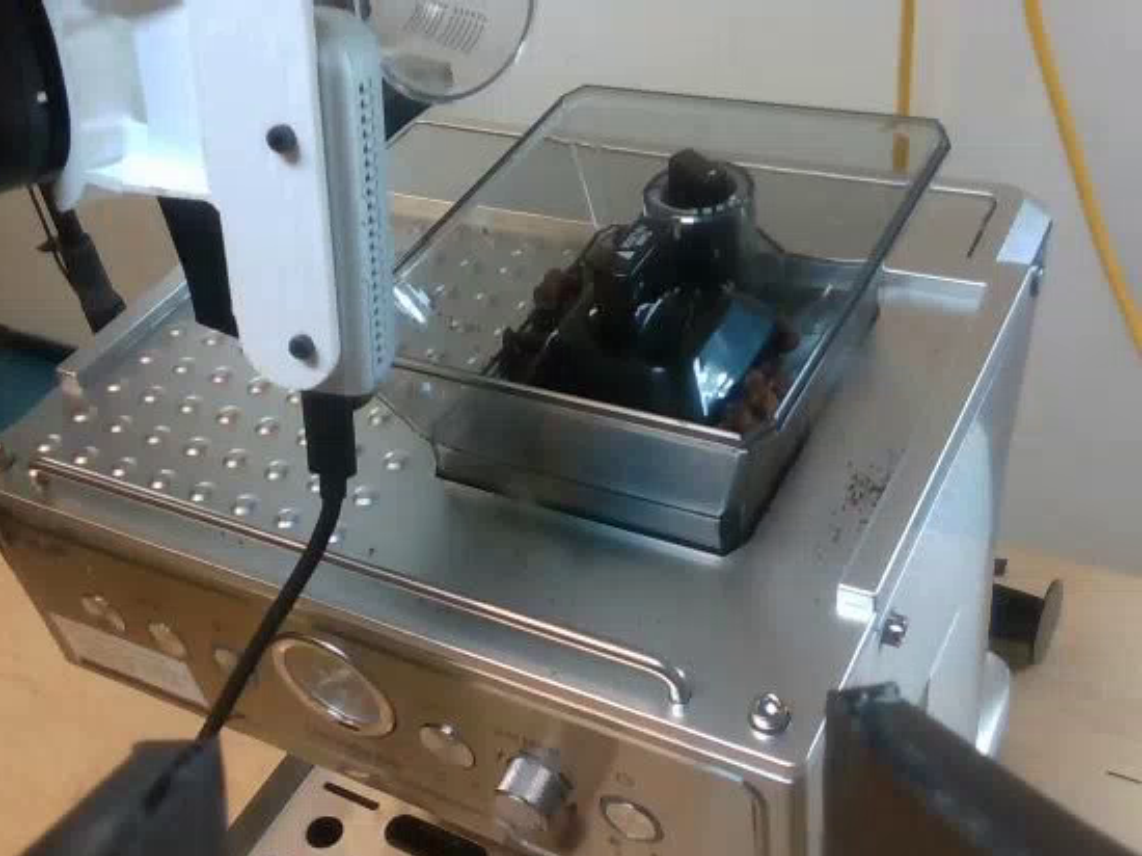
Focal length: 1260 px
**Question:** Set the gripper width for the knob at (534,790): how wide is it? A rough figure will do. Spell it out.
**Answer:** two centimetres

